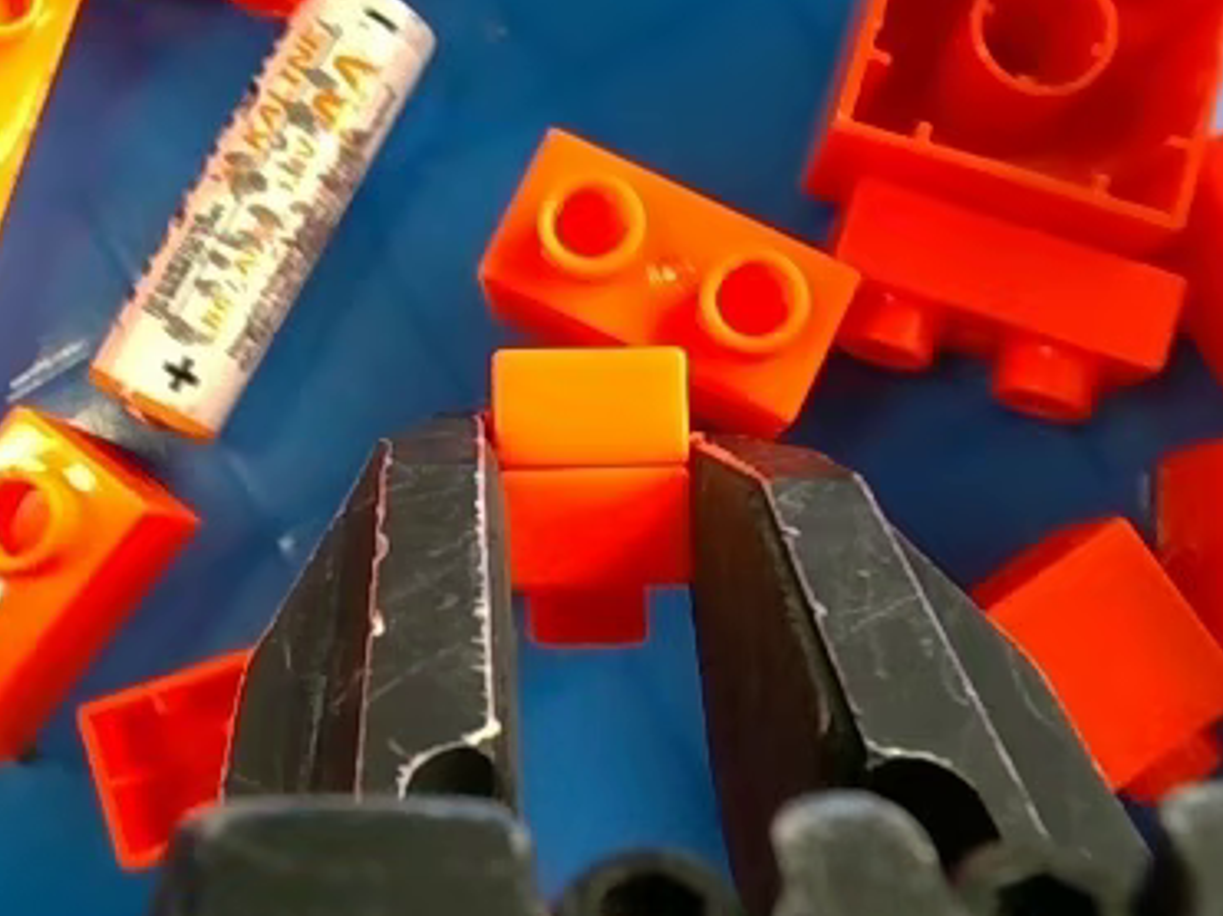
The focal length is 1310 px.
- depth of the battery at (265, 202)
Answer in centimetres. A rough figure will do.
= 12
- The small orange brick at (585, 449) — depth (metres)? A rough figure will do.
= 0.11
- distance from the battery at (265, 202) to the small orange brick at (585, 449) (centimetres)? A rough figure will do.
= 4
